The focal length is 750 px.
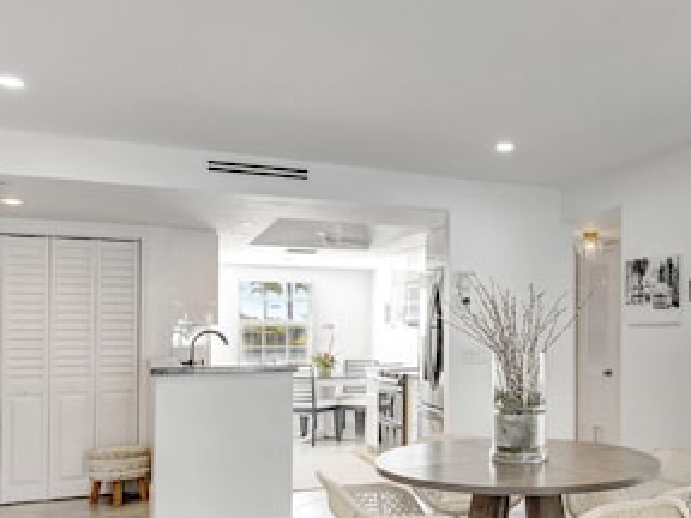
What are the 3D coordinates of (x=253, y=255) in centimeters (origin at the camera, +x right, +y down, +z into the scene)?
(-106, -2, 973)

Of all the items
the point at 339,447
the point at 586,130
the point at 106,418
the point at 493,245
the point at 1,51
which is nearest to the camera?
the point at 1,51

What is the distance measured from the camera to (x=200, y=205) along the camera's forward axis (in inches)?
206

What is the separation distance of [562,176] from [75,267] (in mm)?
3781

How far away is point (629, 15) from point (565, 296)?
329cm

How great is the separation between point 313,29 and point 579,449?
214 cm

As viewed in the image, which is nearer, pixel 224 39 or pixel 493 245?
pixel 224 39

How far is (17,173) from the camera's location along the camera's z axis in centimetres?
451

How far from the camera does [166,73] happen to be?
3.42 meters

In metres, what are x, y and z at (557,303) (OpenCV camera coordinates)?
(1.59, 0.33, 5.46)

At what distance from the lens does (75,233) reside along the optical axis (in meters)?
6.35

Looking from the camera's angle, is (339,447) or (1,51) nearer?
(1,51)

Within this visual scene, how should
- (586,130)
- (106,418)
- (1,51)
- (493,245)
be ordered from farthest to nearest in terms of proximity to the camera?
(106,418)
(493,245)
(586,130)
(1,51)

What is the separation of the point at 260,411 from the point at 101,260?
2.22 meters

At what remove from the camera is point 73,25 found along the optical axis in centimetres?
297

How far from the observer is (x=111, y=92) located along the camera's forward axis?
372 cm

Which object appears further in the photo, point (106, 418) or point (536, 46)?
point (106, 418)

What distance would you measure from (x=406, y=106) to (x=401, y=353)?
661 cm

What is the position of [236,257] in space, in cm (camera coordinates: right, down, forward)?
(-131, 1, 1009)

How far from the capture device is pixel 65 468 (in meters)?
6.24

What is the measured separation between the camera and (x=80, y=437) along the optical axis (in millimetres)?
6277

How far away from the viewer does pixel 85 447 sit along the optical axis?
6.28 m

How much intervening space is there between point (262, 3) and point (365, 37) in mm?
412
